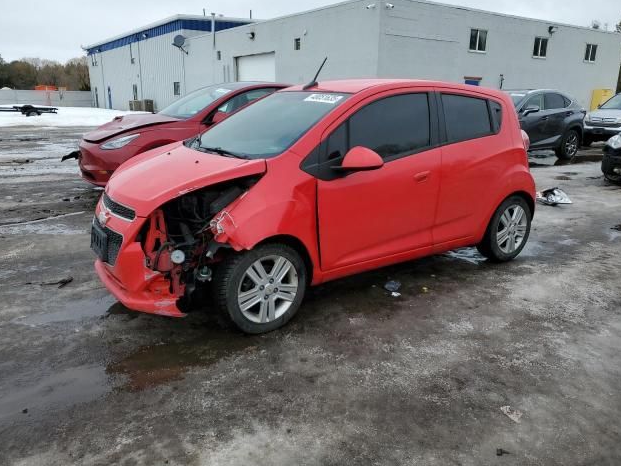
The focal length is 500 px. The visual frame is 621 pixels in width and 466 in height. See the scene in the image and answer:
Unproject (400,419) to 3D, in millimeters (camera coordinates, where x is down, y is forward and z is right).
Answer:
(1037, 2776, 500)

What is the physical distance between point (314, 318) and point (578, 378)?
6.14 ft

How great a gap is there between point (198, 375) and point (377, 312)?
1579 mm

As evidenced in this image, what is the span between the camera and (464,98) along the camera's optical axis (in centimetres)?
463

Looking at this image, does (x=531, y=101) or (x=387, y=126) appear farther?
(x=531, y=101)

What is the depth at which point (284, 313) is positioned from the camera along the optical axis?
3.72m

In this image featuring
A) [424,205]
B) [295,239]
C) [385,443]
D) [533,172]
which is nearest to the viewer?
[385,443]

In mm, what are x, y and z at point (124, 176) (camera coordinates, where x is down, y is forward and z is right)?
(-437, 3880, -1438)

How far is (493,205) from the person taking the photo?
15.9 ft

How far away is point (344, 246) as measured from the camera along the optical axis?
12.8 feet

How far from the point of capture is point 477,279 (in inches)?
191

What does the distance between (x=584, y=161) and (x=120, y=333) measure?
1307cm

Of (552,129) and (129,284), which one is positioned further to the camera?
(552,129)

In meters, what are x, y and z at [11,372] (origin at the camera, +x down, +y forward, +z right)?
(0.88, 3.19, -1.90)

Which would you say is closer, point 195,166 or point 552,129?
point 195,166

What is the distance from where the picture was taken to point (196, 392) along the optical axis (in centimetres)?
300

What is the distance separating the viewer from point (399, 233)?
4.22 metres

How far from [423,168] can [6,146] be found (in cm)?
1514

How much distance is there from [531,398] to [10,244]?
17.8ft

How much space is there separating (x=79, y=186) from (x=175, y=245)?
21.0 ft

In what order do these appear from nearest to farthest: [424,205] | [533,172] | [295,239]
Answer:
[295,239], [424,205], [533,172]

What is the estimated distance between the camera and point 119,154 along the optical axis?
6.72 meters

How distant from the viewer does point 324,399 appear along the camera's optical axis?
294 centimetres
